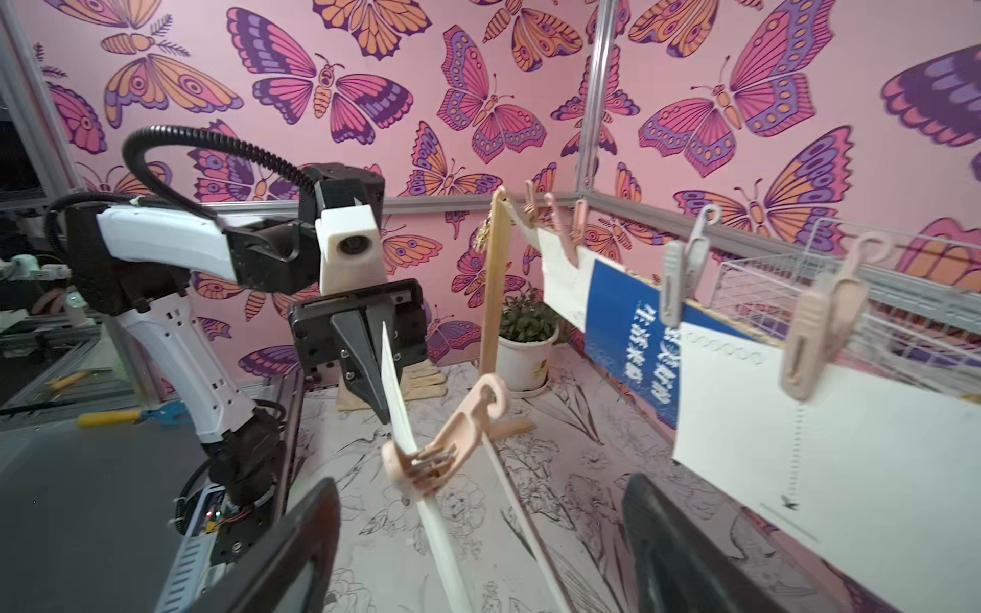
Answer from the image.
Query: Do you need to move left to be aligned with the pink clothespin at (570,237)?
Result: no
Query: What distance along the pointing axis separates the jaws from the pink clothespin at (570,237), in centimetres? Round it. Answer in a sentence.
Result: The approach depth from the fingertips to the pink clothespin at (570,237) is about 26cm.
